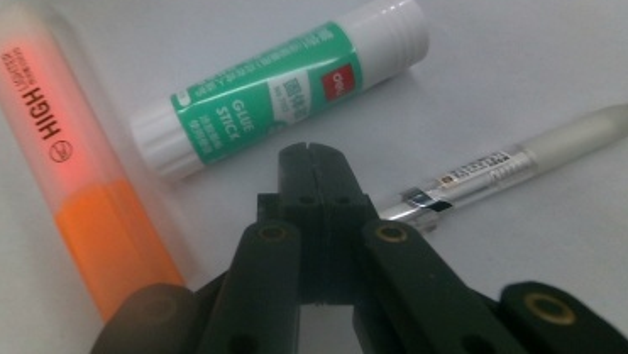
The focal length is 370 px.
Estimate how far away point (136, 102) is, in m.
0.135
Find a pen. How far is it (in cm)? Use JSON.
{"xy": [534, 156], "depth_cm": 12.1}
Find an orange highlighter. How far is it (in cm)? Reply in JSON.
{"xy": [119, 254], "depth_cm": 10.7}
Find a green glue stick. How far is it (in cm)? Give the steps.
Location: (281, 87)
Endpoints: (140, 153), (423, 19)
Size in the image = √((423 − 140)² + (153 − 19)²) = 313 px
Actual size ≈ 9.4 cm
Depth = focal length × actual size ÷ size in the image = 370 × 9.4 ÷ 313 = 11.1 cm
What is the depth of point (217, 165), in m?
0.128
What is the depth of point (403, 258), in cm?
6.3
